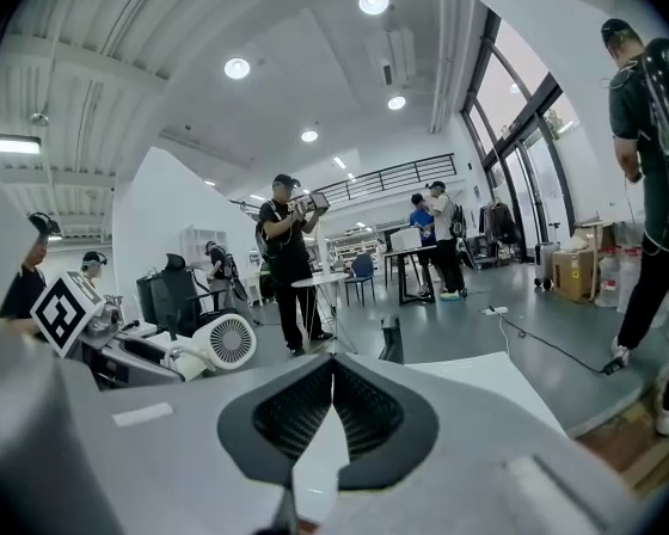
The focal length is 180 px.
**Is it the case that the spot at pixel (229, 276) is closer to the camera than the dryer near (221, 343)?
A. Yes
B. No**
B

